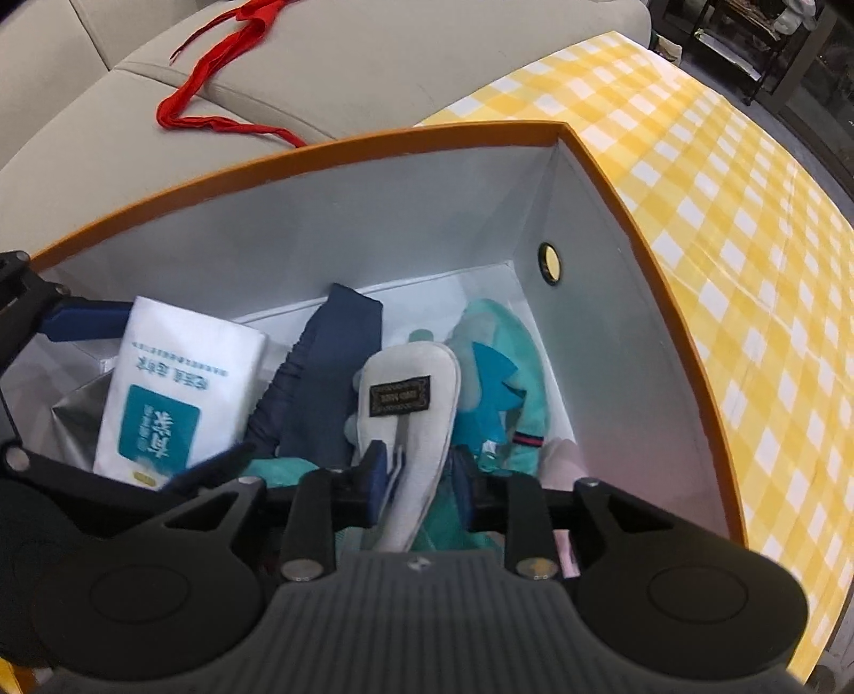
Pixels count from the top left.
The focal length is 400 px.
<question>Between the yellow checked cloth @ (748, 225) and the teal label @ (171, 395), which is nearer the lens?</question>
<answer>The teal label</answer>
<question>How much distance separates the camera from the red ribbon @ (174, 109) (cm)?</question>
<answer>29.0 centimeters</answer>
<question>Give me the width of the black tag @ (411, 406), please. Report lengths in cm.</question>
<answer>1.5 centimeters</answer>
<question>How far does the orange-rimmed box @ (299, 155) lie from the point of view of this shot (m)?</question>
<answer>0.132 meters</answer>
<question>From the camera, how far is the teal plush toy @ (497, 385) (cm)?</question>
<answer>18.6 centimeters</answer>
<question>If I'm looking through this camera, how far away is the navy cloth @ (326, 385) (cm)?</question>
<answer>20.2 centimeters</answer>
